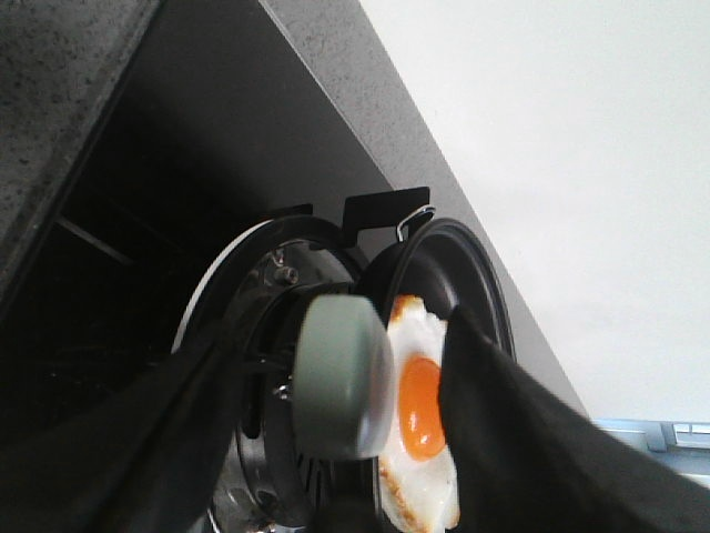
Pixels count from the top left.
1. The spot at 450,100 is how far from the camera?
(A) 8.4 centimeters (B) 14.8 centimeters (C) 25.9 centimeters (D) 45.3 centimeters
(D) 45.3 centimeters
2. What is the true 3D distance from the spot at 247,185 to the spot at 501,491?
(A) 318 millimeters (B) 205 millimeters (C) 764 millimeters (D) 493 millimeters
(B) 205 millimeters
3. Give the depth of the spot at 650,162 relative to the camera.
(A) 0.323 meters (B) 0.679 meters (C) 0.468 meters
(C) 0.468 meters
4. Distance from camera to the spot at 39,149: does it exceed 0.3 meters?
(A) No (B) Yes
(A) No
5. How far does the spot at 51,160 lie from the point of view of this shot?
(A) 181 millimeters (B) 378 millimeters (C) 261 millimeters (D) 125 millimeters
(A) 181 millimeters
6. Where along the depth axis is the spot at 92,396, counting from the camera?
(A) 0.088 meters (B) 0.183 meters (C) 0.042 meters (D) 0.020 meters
(B) 0.183 meters
